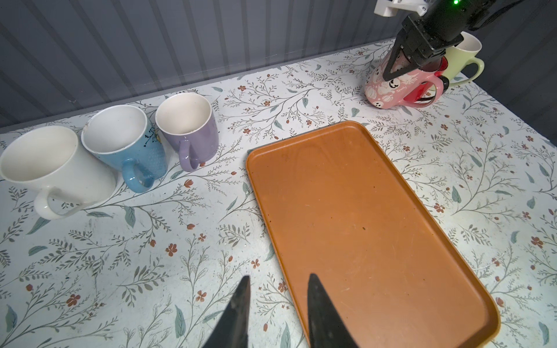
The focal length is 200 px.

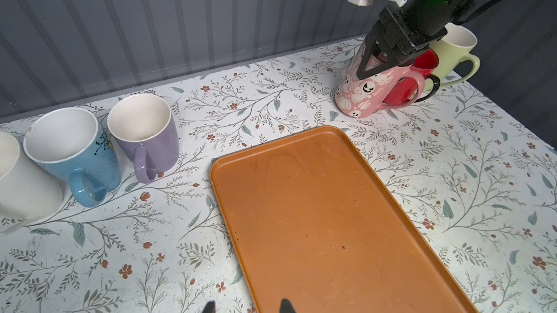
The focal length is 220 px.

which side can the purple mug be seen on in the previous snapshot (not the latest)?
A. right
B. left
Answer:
B
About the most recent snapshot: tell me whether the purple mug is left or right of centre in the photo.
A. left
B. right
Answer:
A
